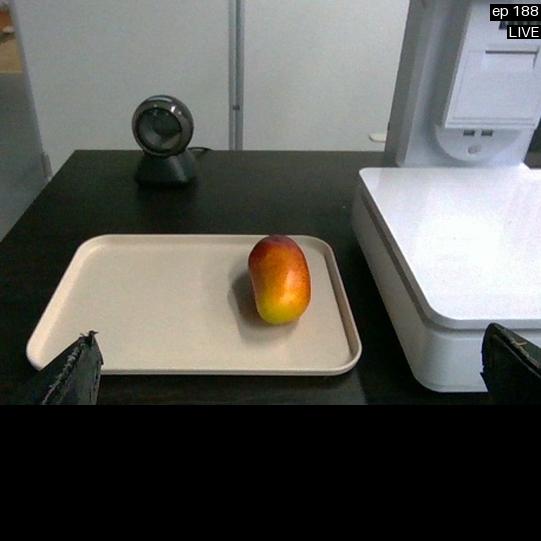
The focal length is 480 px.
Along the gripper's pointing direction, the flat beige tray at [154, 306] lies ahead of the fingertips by 31.2 centimetres.
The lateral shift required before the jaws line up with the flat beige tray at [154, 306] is 10.4 centimetres to the left.
